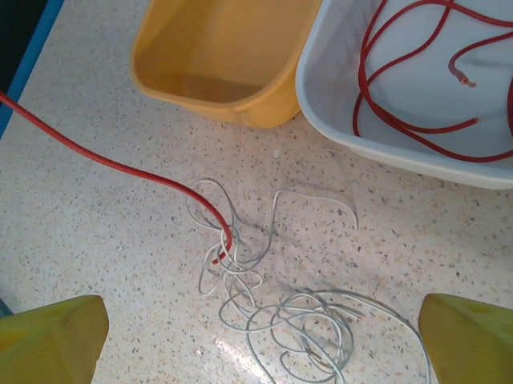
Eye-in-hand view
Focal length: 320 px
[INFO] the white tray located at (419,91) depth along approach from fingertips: 6 in
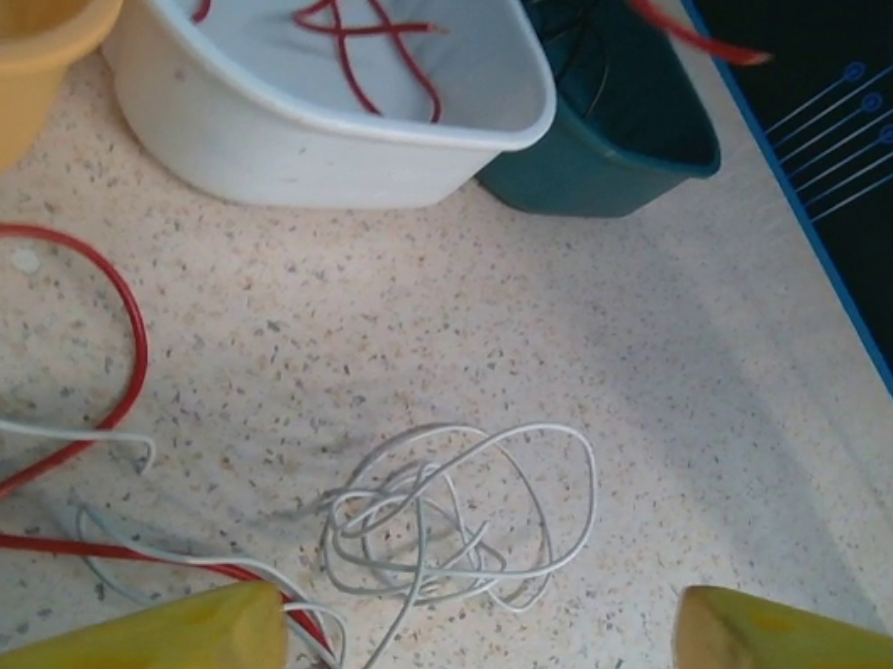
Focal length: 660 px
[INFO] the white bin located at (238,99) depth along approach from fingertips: 5 in
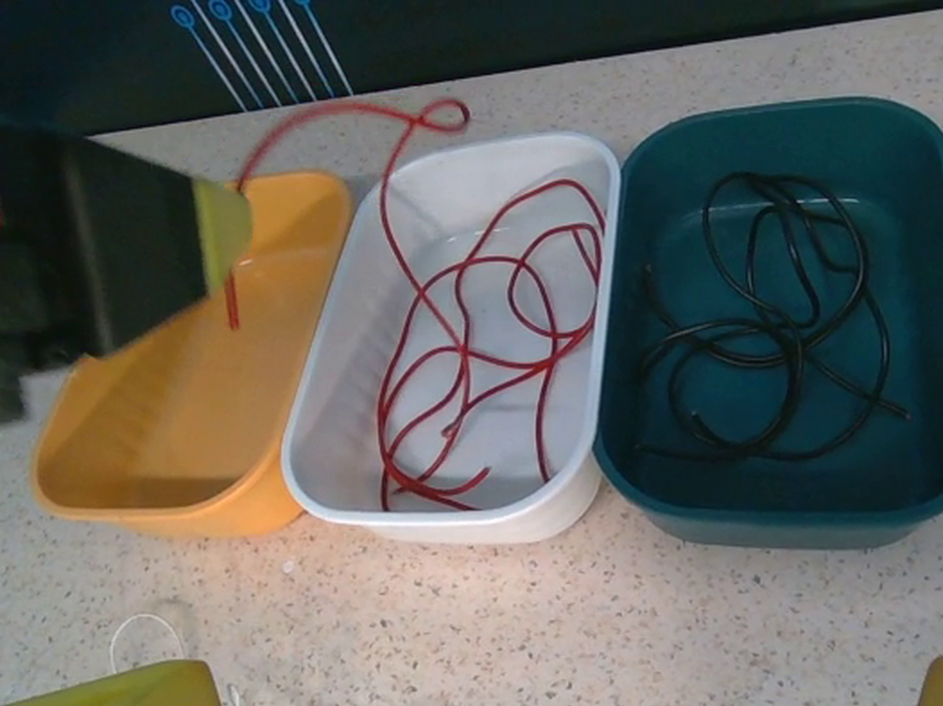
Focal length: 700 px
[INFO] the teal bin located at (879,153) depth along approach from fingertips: 13 in
